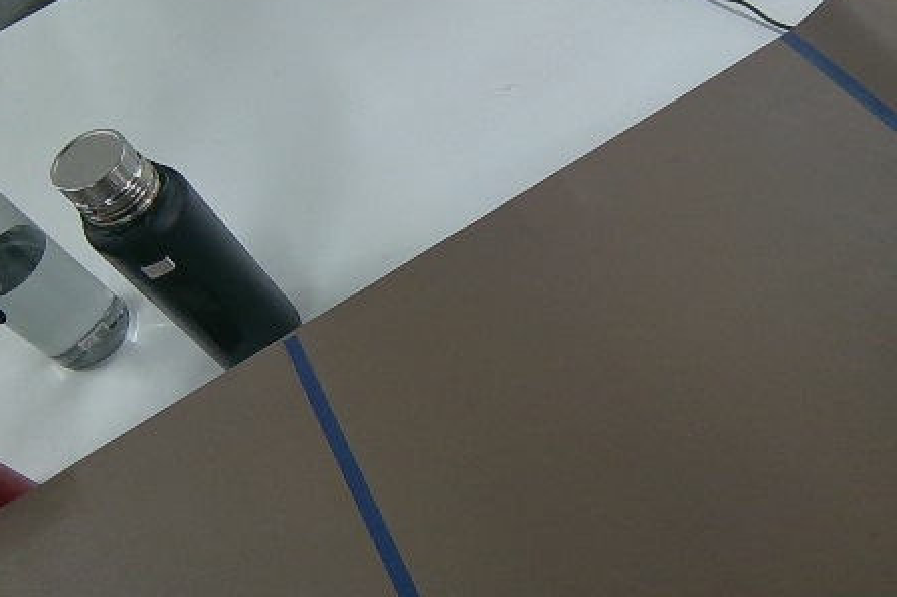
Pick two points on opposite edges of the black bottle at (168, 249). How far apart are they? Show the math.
True span ≈ 6.5 cm
Endpoints: (134, 284), (208, 210)
Span in the image = √((208 - 134)² + (284 - 210)²) = 105 px
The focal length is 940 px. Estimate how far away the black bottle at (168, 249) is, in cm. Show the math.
Depth = focal length · true span / span in the image = 940 · 6.5 / 105 = 58.2 cm
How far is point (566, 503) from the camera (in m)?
0.506
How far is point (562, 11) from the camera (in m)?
0.885
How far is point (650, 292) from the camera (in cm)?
56.8
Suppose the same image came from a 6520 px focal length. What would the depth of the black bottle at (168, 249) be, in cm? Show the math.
Depth = focal length · true span / span in the image = 6520 · 6.5 / 105 = 403.6 cm
